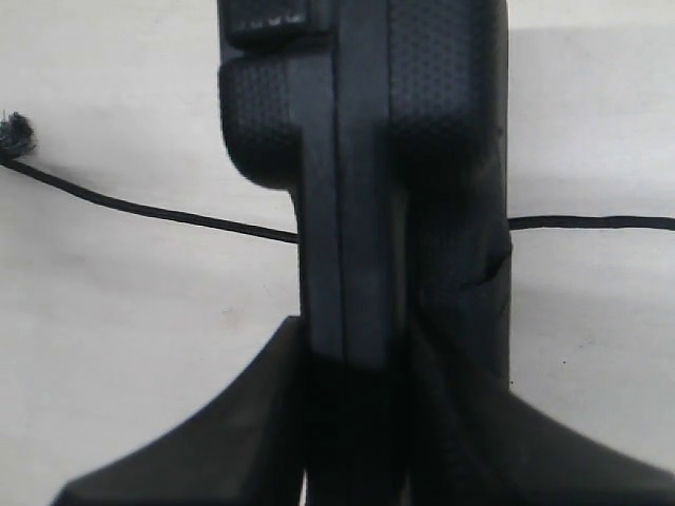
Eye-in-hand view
i need the depth for pixel (154, 152)
Answer in millimeters. A rough figure will do. Number only. -> 357
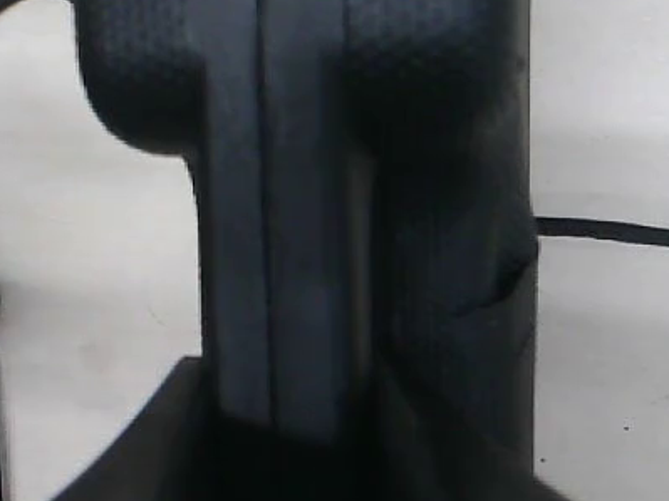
i need the depth for pixel (490, 458)
Answer in millimeters. A rough figure will do. Number only. -> 87
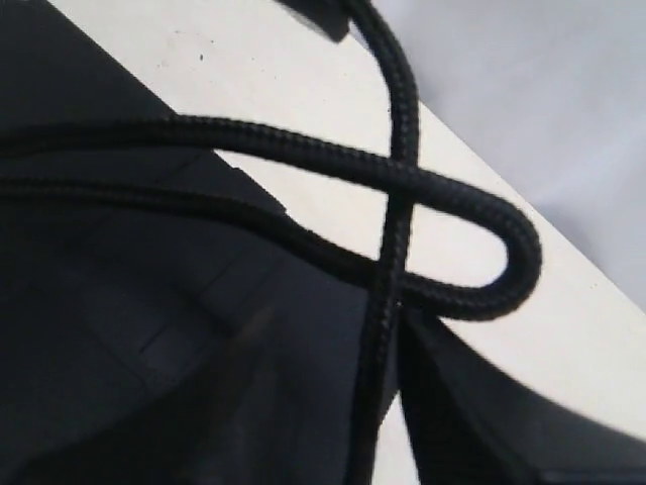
i need the depth for pixel (191, 181)
Answer in millimeters. A rough figure will do. Number only. -> 178
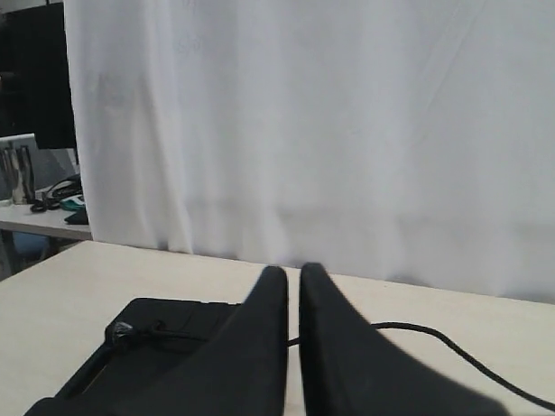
i need the depth for pixel (128, 389)
Answer in millimeters. A rough figure will do. Number only. -> 460
